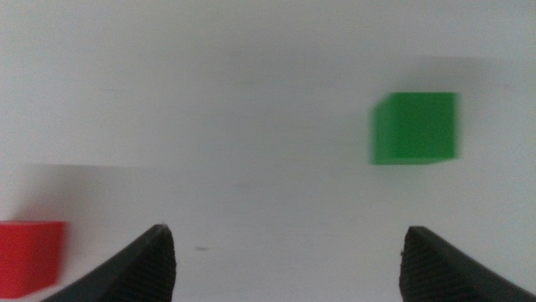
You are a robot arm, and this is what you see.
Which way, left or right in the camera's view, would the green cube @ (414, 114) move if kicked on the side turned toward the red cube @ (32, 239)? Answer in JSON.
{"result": "right"}
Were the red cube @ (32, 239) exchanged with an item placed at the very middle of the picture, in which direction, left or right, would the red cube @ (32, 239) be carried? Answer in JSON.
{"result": "right"}
